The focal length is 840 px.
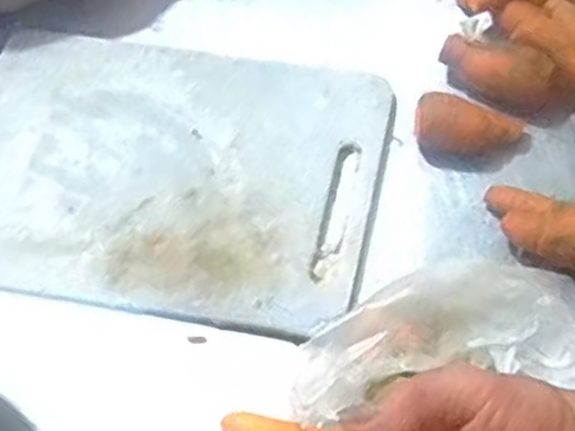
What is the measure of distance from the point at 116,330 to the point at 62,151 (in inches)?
6.28

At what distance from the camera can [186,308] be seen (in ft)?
2.076

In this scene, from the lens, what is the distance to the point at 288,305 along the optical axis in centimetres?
62.3

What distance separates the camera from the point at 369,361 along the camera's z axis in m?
0.575

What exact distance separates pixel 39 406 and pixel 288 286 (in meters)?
0.204

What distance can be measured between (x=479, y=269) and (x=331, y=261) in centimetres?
11.9

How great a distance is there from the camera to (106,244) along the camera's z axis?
25.88 inches

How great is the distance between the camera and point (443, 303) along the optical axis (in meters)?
0.574

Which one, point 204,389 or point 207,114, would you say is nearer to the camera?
point 204,389

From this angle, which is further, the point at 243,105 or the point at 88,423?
the point at 243,105

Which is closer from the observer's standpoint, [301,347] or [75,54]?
[301,347]

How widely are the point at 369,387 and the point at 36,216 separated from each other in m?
0.297

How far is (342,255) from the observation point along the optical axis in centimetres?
64.1

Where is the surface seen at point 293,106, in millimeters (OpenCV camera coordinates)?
(5, -90, 703)

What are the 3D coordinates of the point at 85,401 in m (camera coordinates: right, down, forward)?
(-0.149, 0.138, 0.618)

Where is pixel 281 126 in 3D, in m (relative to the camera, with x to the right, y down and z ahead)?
(-0.005, -0.072, 0.694)

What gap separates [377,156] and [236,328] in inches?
7.08

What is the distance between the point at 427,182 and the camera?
26.13 inches

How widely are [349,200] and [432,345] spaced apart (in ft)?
0.470

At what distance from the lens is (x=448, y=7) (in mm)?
749

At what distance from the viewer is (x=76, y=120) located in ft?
2.327
